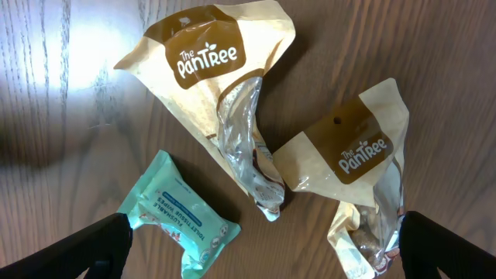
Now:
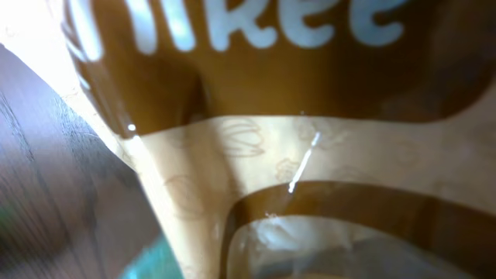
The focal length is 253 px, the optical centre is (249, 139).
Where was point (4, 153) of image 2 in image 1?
[48, 90]
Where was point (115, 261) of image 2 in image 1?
[89, 180]
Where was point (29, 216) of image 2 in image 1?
[41, 135]
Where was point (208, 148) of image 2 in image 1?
[175, 121]
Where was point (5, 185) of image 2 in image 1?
[36, 110]
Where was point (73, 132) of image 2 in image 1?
[101, 91]
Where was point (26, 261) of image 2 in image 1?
[19, 167]
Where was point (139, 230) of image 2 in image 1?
[116, 161]
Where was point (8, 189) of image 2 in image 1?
[37, 113]
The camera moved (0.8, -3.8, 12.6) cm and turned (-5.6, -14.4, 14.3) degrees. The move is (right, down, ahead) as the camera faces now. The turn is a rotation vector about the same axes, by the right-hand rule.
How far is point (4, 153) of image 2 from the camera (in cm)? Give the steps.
Match in image 1: (48, 90)
Lens distortion: small
With the camera's turn undone = (48, 90) rotated by (5.6, 14.4, -14.3) degrees = (126, 111)
Parallax in x = 126 − 4 = 122 px
Pixels from centre = 126 − 249 = -123 px
Depth = (focal length × move right − pixels from centre × move ahead) ÷ parallax = (253 × 0.8 − (-123) × 12.6) ÷ 122 = (202.4 − (-1549.8)) ÷ 122 = 1752.2 ÷ 122 = 14.4 cm
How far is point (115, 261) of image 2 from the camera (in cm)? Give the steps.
Match in image 1: (89, 180)
Lens distortion: small
With the camera's turn undone = (89, 180) rotated by (5.6, 14.4, -14.3) degrees = (178, 178)
Parallax in y = 178 − 261 = -83 px
Pixels from centre = 178 − 139 = 39 px
Depth = (focal length × move down − pixels from centre × move ahead) ÷ parallax = (253 × (-3.8) − 39 × 12.6) ÷ (-83) = (-961.4 − 491.4) ÷ (-83) = -1452.8 ÷ (-83) = 17.5 cm
